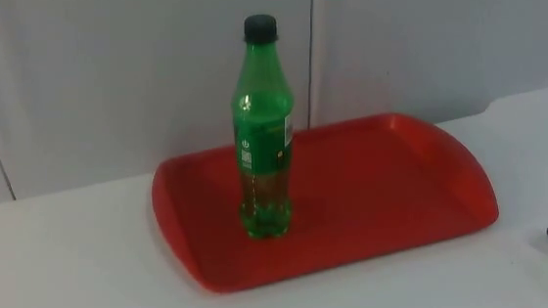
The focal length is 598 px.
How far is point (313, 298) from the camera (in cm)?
60.7
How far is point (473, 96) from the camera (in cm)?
87.6
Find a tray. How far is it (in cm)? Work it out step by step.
Position in the image: (382, 188)
Edges: (163, 233), (480, 165)
Span in pixels = √((480 - 163)² + (233 - 165)²) = 324 px
Actual span ≈ 38.9 cm
Distance from the camera = focal length · actual span / span in pixels = 598 · 38.9 / 324 = 71.8 cm
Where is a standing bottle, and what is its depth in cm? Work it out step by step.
Position in the image: (263, 140)
Edges: (233, 125), (290, 125)
Span in pixels = 290 - 233 = 57 px
Actual span ≈ 5.7 cm
Distance from the camera = focal length · actual span / span in pixels = 598 · 5.7 / 57 = 59.8 cm
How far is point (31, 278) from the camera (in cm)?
64.8
